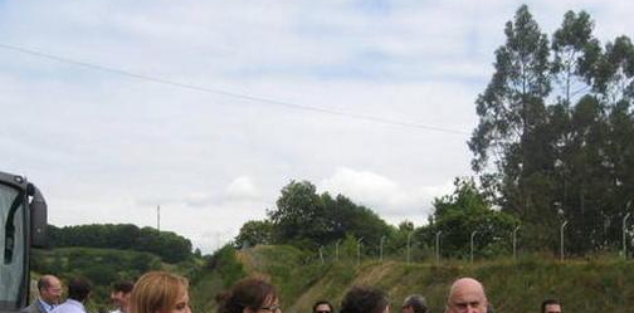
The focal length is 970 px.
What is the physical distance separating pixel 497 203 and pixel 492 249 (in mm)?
15697

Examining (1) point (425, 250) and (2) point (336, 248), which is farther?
(2) point (336, 248)

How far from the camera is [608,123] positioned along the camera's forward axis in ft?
175

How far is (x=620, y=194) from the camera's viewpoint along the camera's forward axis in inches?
2086

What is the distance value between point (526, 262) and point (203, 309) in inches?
1375

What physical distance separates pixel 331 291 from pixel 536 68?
20.6 m

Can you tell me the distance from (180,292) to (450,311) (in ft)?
6.35

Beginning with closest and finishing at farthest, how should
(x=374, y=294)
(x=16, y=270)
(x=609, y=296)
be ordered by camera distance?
1. (x=374, y=294)
2. (x=16, y=270)
3. (x=609, y=296)

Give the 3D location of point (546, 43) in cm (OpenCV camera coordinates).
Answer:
(1367, -674, 5769)

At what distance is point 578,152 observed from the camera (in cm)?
5353

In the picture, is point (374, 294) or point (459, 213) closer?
point (374, 294)

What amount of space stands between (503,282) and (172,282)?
29913 mm

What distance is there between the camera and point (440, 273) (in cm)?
3802

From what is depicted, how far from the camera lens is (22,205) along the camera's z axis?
12.8 m

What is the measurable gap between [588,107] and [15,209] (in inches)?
1786

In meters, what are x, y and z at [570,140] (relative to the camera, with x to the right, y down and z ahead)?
(14.23, -0.92, 54.21)

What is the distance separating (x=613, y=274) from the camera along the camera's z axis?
28563 millimetres

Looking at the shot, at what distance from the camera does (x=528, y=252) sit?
34664 millimetres

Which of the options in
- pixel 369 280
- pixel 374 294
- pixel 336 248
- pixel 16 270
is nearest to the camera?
pixel 374 294

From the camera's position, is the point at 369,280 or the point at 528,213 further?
the point at 528,213

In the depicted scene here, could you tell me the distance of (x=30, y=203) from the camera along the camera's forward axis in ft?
42.3

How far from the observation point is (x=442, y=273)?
3796 cm

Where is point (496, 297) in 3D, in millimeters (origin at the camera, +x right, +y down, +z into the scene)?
(6042, 4748, 32483)
